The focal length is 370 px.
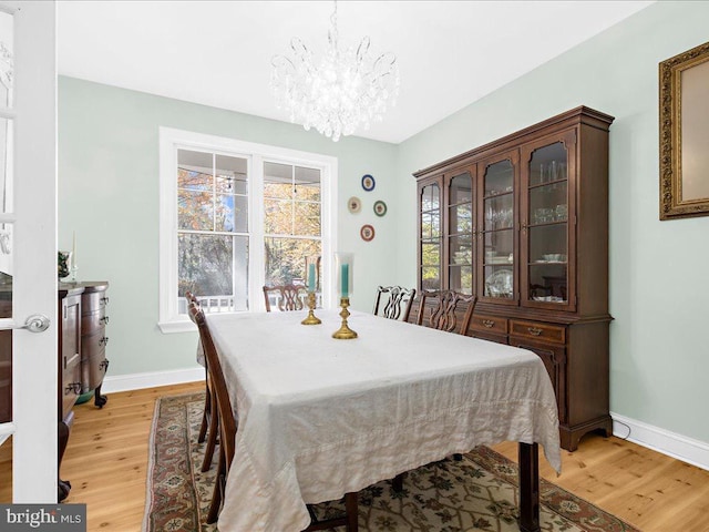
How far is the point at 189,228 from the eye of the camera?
3.70 meters

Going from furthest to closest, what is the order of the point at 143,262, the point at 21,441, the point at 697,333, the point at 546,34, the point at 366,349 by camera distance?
the point at 143,262, the point at 546,34, the point at 697,333, the point at 366,349, the point at 21,441

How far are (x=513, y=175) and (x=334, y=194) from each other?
212 centimetres

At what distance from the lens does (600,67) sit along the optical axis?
256 cm

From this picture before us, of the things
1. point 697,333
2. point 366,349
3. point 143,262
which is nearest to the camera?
point 366,349

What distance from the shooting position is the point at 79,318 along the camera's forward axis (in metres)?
2.28

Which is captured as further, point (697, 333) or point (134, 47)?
point (134, 47)

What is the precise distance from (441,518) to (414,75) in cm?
311

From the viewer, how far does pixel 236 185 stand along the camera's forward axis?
3.91m

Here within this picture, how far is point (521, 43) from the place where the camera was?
2.70 metres

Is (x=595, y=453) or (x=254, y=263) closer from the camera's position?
(x=595, y=453)

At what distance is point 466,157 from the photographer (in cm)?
316

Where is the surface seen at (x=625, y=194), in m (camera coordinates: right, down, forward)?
(1.77, -0.47, 2.41)

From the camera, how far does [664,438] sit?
221 cm

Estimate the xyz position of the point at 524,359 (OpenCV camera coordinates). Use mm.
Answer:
(633, 348, 1372)

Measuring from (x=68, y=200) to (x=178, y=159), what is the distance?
1.00 m

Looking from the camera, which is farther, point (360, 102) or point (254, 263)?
point (254, 263)

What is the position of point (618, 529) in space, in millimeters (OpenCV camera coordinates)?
(1097, 1093, 1531)

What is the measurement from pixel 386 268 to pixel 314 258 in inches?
37.2

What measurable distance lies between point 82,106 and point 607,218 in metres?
4.24

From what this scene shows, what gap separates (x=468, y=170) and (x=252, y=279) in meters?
2.40

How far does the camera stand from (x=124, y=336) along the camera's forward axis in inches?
131

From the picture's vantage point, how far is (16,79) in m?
1.00
